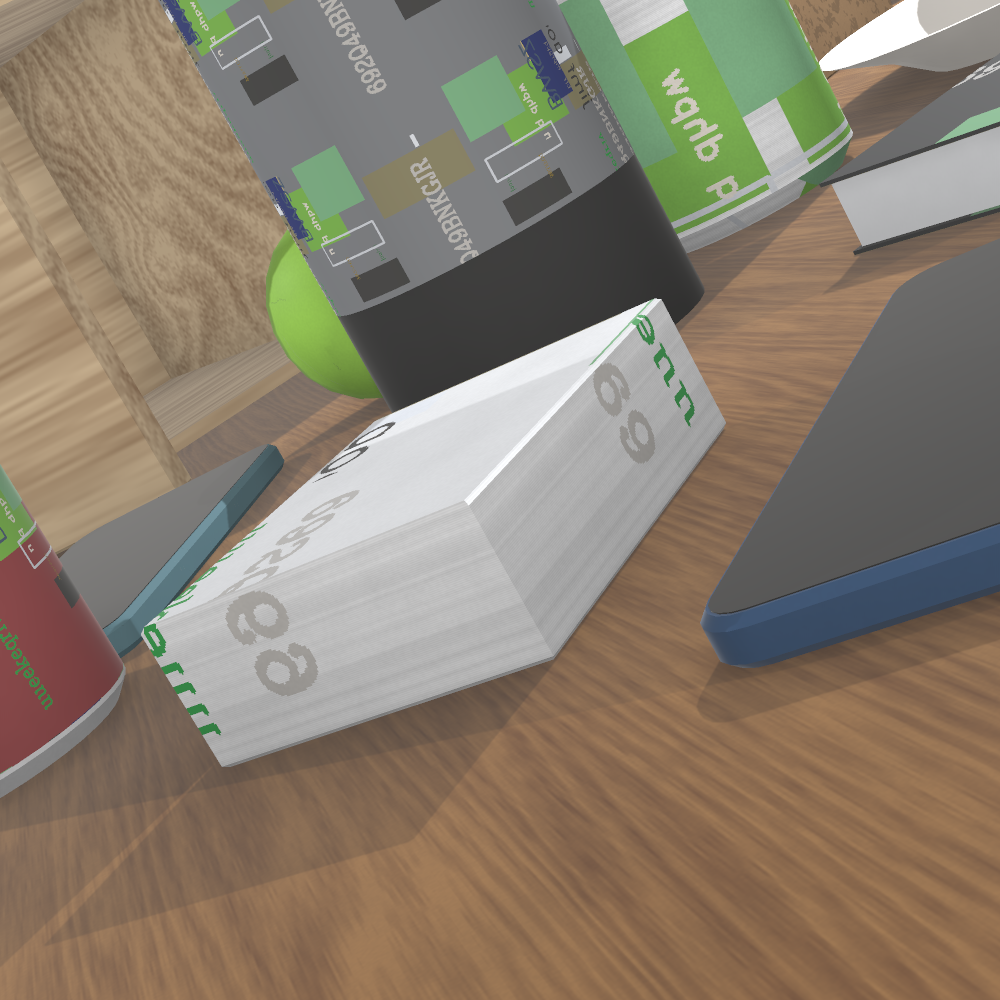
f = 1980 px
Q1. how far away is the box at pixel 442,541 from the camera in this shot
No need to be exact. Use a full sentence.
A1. The camera depth at the box at pixel 442,541 is 298 millimeters.

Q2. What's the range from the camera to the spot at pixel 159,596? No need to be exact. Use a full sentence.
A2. The z-distance from the camera to the spot at pixel 159,596 is 486 millimeters.

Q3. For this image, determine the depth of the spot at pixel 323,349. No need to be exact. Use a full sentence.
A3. Measured from the camera, the spot at pixel 323,349 is 582 millimeters away.

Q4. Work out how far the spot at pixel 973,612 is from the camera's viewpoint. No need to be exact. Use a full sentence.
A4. The spot at pixel 973,612 is at a depth of 236 millimeters.

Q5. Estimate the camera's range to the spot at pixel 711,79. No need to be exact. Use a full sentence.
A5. The spot at pixel 711,79 is at a depth of 555 millimeters.

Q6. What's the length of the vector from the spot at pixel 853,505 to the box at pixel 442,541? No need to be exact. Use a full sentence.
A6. The actual distance between the spot at pixel 853,505 and the box at pixel 442,541 is close to 64 millimeters.

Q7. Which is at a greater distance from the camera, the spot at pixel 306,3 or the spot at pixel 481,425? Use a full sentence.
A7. Of the two, the spot at pixel 306,3 and the spot at pixel 481,425, the farther is the spot at pixel 306,3.

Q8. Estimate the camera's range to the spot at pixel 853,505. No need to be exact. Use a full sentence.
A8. The image puts the spot at pixel 853,505 at a depth of 268 millimeters.

